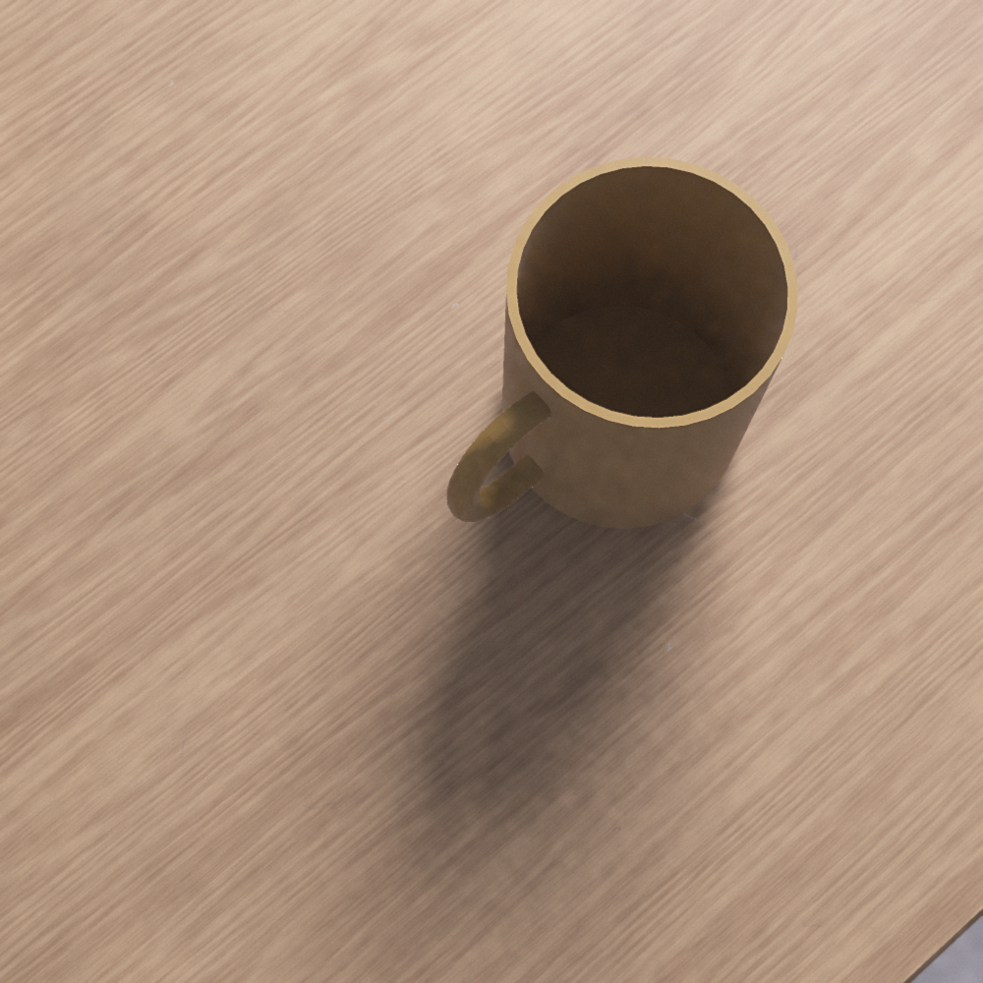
**Question:** Which object lies further away from the lens, the surface at <36, 103> or the surface at <625, 176>?
**Answer:** The surface at <36, 103>.

**Question:** What distance is the mug at <635, 337> from the camera at, in centimeters?
**Answer:** About 60.0 centimetres.

**Question:** Please report the distance between the lens and the surface at <726, 193>. Use centimeters.
**Answer:** About 49.9 centimetres.

**Question:** Estimate how far from the lens the surface at <811, 295> is. Use centimeters.
**Answer:** About 61.0 centimetres.

**Question:** Say the depth of the surface at <103, 162>. Use centimeters.
**Answer:** About 62.3 centimetres.

**Question:** In this photo, does the surface at <966, 664> lie less than 30 centimetres from the point the shot was taken from? Yes or no?
**Answer:** No.

